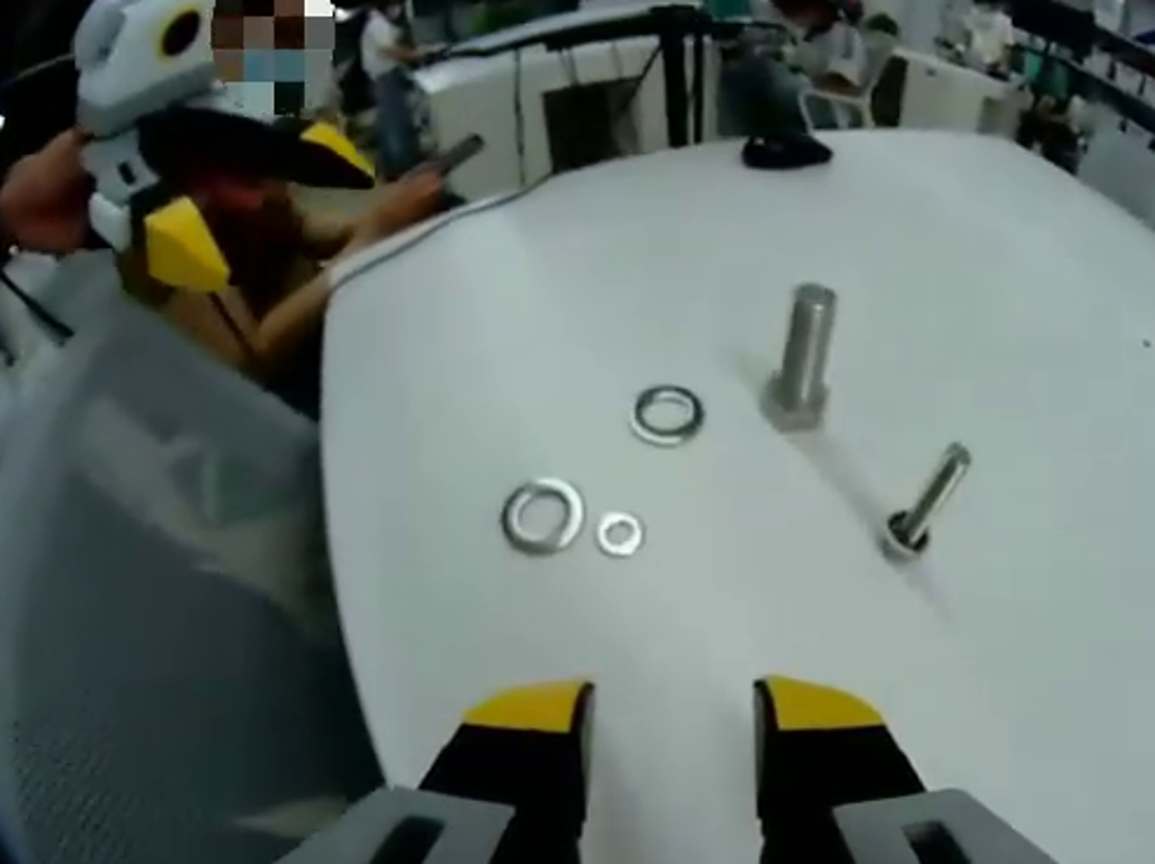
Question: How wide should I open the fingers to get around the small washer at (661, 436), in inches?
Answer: 1.3

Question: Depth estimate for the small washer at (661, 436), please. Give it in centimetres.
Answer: 22.7

